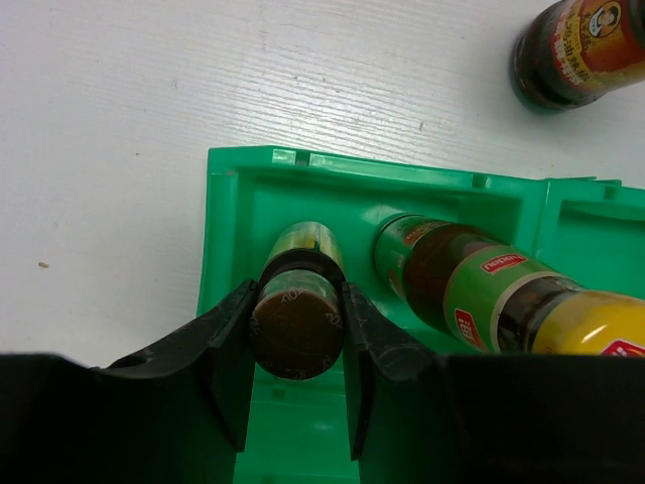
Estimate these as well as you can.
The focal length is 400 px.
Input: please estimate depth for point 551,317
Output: About 10.1 cm
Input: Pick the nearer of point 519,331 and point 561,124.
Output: Point 519,331
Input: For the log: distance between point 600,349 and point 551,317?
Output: About 1.3 cm
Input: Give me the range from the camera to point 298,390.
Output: About 20.8 cm
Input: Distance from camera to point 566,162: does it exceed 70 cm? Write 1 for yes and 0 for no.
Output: 0
